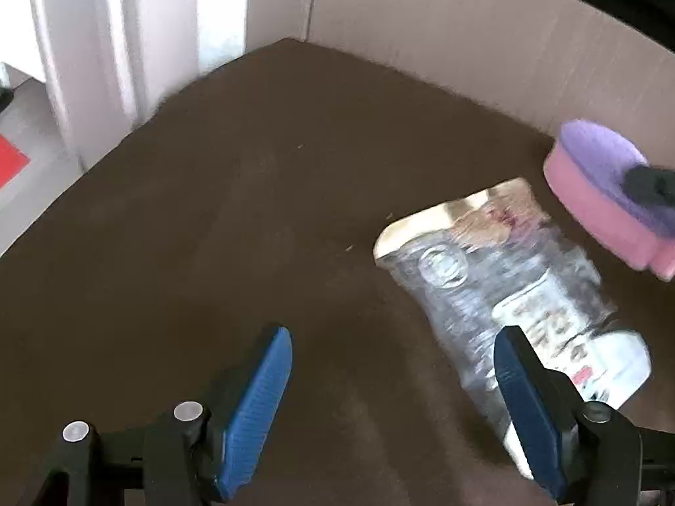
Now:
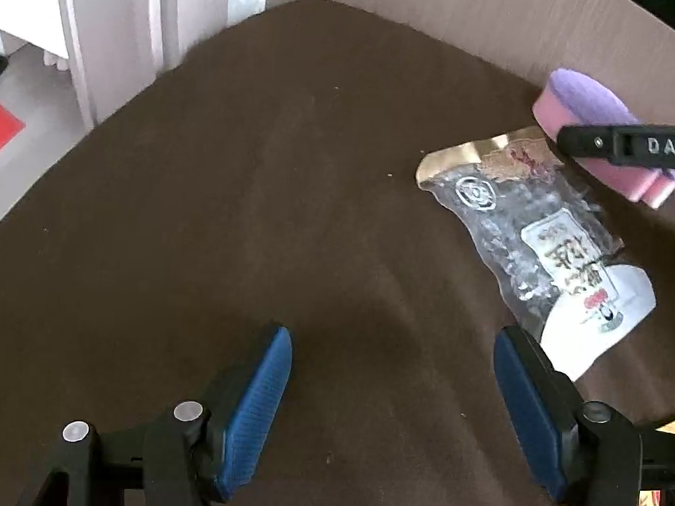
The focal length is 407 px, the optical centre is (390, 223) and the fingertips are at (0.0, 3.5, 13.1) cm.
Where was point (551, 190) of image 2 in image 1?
[533, 254]
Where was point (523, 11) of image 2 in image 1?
[508, 43]
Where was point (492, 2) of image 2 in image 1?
[475, 35]
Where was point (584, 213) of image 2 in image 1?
[571, 278]
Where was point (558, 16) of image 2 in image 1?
[545, 45]
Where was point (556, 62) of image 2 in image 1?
[545, 97]
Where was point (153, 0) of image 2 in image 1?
[119, 52]
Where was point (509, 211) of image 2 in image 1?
[481, 284]
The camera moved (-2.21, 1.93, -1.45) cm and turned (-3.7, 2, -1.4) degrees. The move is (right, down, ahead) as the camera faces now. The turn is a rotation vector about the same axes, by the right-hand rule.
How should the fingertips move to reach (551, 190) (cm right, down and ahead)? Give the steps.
In image 1: (533, 254)
Lens distortion: small
With the camera's turn undone = (533, 254) rotated by (3.7, -2, 1.4) degrees = (516, 231)
Parallax in y = 231 - 190 = 41 px
Pixels from centre = 231 - 223 = 8 px
Depth = (focal length * move down - pixels from centre * move ahead) / parallax = (407 * 1.93 - 8 * (-1.45)) / 41 = (785.51 - (-11.6)) / 41 = 797.11 / 41 = 19.4 cm
Right of the camera ~ 8.1 cm
Down from the camera ~ -1.7 cm
Offset = (right, down, depth) - fingertips = (8.1, -1.7, 19.4) - (0.0, 3.5, 13.1) = (8.1, -5.2, 6.3) cm
Between the fingers? no
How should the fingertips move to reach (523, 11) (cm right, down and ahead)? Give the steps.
In image 1: (508, 43)
Lens distortion: too large to triangulate
Depth by eye ~ 25.0 cm
Right of the camera ~ 9.5 cm
Down from the camera ~ -15.1 cm
Offset = (right, down, depth) - fingertips = (9.5, -15.1, 25.0) - (0.0, 3.5, 13.1) = (9.5, -18.6, 11.9) cm
Between the fingers? no
